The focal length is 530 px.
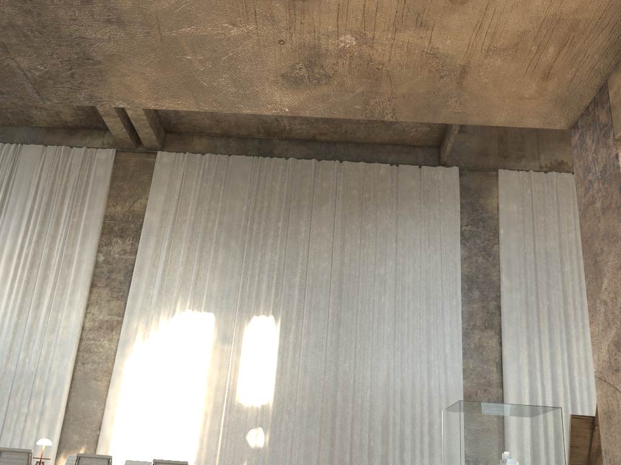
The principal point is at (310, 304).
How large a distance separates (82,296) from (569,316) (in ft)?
36.6

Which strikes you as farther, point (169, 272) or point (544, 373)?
point (169, 272)

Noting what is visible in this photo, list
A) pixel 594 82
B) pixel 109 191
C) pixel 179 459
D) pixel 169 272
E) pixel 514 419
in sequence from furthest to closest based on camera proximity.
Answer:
pixel 514 419 → pixel 109 191 → pixel 169 272 → pixel 179 459 → pixel 594 82

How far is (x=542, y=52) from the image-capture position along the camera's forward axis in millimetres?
3726

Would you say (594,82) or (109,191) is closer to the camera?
(594,82)

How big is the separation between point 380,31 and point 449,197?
9.94 m

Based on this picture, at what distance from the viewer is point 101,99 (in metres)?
4.55

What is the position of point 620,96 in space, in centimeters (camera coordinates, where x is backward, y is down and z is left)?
(-369, -144, -215)

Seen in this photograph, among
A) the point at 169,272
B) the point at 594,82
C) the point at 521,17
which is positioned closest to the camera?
the point at 521,17

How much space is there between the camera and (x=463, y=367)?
11.9 m

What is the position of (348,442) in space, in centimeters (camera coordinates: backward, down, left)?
(-1133, 293, -81)

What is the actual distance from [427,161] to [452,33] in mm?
10379

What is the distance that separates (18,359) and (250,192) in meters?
6.64

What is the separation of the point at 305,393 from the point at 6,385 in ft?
21.7

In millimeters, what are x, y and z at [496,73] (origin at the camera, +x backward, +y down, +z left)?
(-3942, -1711, -1375)

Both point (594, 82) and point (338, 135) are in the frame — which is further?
point (338, 135)

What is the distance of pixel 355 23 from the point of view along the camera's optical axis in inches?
142

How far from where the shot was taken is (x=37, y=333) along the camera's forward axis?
12.2 meters

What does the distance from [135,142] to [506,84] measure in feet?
38.6

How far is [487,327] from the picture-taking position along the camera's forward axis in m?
12.2

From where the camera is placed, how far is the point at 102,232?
13.2 metres

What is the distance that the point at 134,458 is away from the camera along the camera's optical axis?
36.8 feet

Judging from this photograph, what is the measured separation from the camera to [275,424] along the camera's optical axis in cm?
1140
